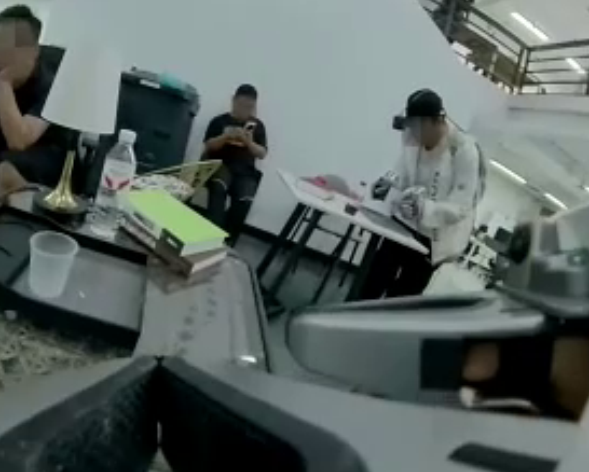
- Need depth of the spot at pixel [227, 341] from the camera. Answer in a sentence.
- The spot at pixel [227, 341] has a depth from the camera of 0.51m.
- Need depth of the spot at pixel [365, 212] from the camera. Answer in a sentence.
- The range from the camera to the spot at pixel [365, 212] is 1.82m.
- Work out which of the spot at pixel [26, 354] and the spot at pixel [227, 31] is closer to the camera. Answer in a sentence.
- From the camera's viewpoint, the closer of the spot at pixel [26, 354] and the spot at pixel [227, 31] is the spot at pixel [26, 354].
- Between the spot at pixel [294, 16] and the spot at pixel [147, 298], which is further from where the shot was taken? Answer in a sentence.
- Of the spot at pixel [147, 298] and the spot at pixel [294, 16], the camera is farther from the spot at pixel [294, 16].
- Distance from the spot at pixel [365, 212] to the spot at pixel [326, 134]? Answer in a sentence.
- A straight line from the spot at pixel [326, 134] to the spot at pixel [365, 212] would be 1.28m long.
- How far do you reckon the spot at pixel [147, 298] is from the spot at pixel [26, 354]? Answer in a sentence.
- The spot at pixel [147, 298] and the spot at pixel [26, 354] are 0.23m apart.
